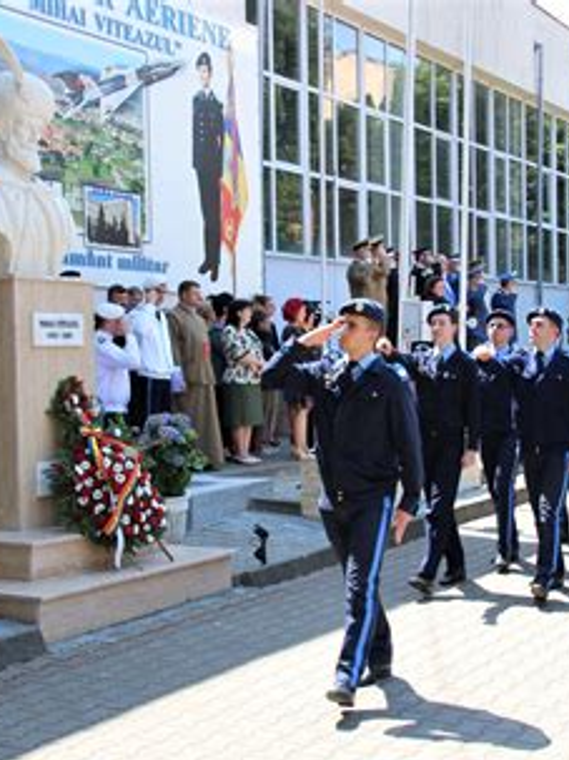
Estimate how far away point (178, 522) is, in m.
9.219
